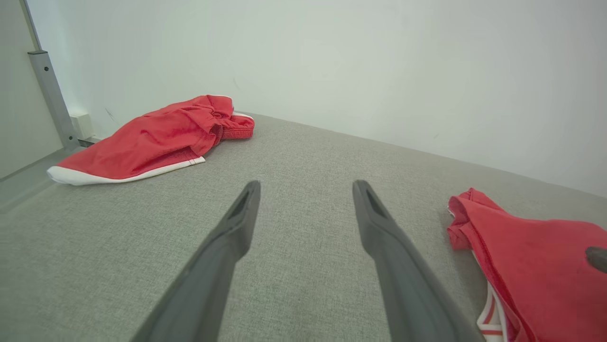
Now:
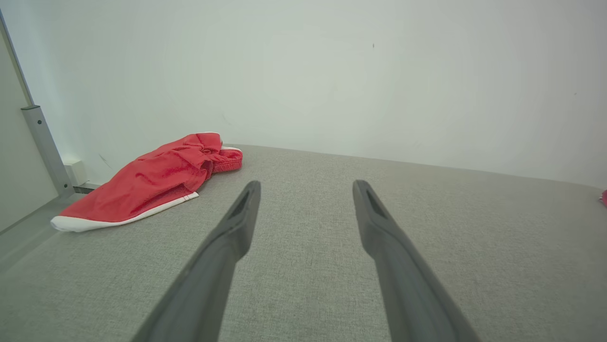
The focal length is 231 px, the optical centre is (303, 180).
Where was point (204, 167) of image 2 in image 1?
[213, 131]
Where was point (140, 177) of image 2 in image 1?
[144, 135]
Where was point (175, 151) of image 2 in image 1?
[184, 110]
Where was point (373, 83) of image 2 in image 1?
[401, 62]
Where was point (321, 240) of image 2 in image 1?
[333, 223]
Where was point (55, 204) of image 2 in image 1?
[58, 156]
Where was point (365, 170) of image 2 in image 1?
[382, 155]
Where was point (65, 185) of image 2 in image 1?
[70, 137]
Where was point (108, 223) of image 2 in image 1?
[108, 179]
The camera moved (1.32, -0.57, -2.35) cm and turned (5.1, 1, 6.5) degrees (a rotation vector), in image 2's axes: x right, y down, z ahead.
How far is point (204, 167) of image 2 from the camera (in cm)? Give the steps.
Match in image 1: (213, 131)
Lens distortion: small
Corrected for the turn = (213, 131) rotated by (-5.1, -1, -6.5) degrees = (206, 162)
Shift in y = 162 - 167 = -5 px, too small to triangulate
Estimated depth ~ 36.1 cm
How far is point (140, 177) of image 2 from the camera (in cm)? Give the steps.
Match in image 1: (144, 135)
Lens distortion: small
Corrected for the turn = (144, 135) rotated by (-5.1, -1, -6.5) degrees = (137, 174)
Shift in x = 137 - 140 = -3 px, too small to triangulate
Estimated depth ~ 32.7 cm
